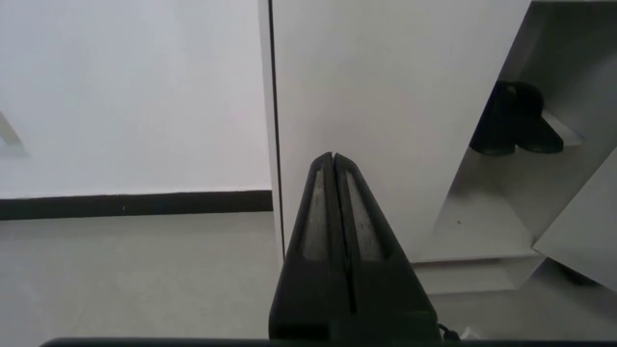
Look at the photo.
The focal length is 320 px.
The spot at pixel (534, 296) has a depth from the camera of 76 centimeters.
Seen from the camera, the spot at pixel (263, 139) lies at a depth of 78 centimeters.
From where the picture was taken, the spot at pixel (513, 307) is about 74 centimeters away.
